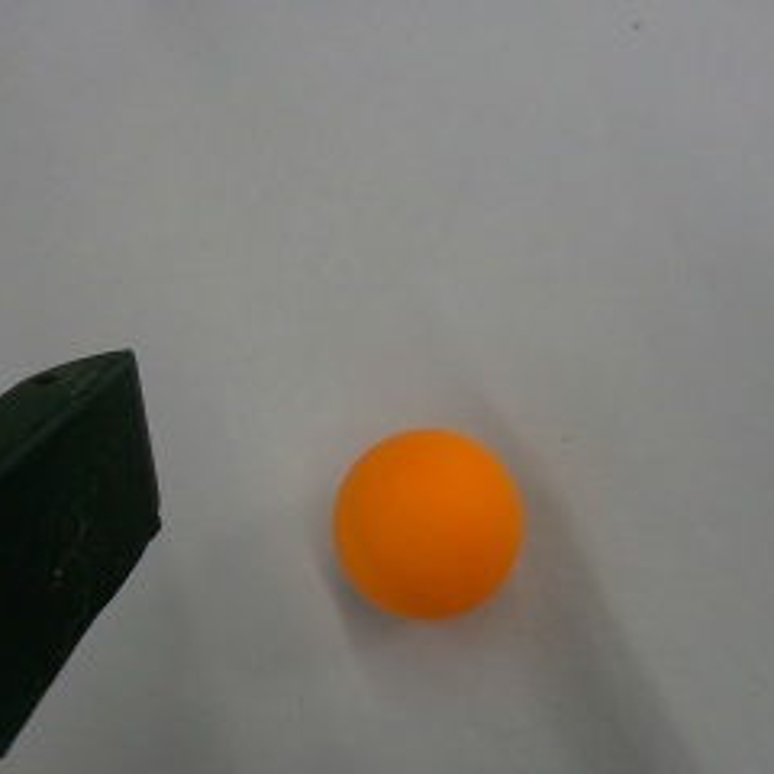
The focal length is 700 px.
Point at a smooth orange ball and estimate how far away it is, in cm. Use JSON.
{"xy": [427, 504], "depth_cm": 14.1}
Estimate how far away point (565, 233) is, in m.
0.205
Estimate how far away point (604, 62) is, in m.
0.232
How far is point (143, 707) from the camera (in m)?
0.154
